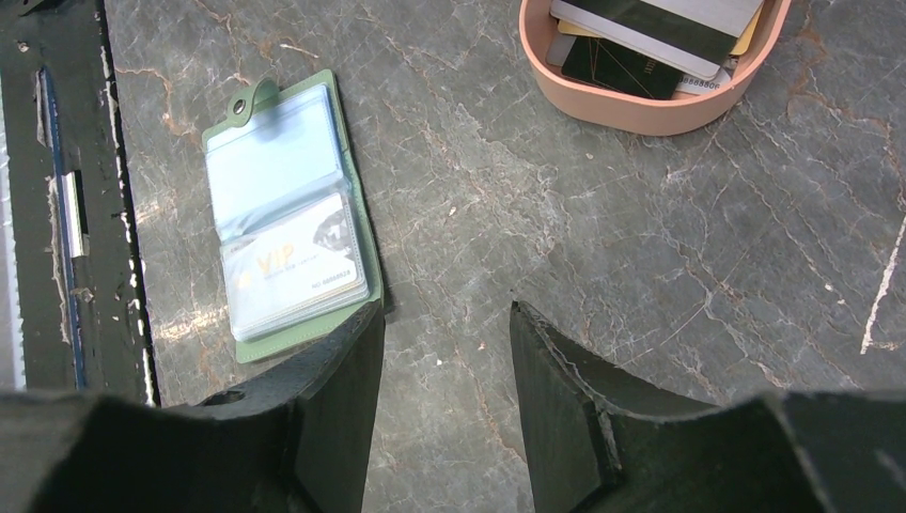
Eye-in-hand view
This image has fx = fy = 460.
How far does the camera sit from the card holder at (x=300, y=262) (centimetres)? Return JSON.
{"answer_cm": 26.0}

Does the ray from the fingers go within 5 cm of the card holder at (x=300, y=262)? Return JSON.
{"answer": false}

